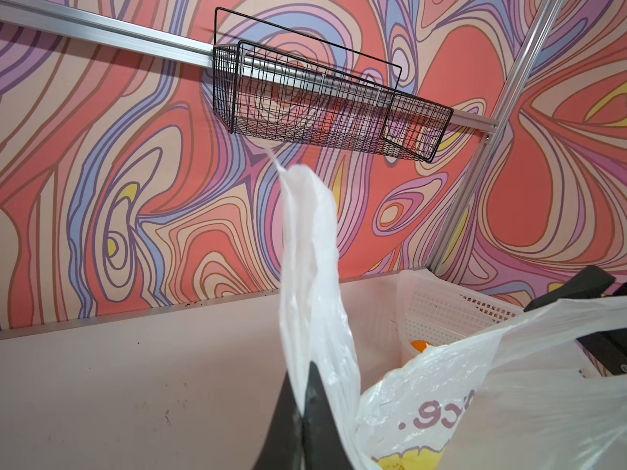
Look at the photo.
Which of point <160, 408> and point <125, 306> is the camera farther from? point <125, 306>
How far back from the lens is point <164, 278>, in meters? Number only. 0.538
For point <483, 290> and point <63, 34>, whose distance to the camera is larger? point <483, 290>
From this vantage point, how far off is point <252, 26>, in meters? Number only. 0.424
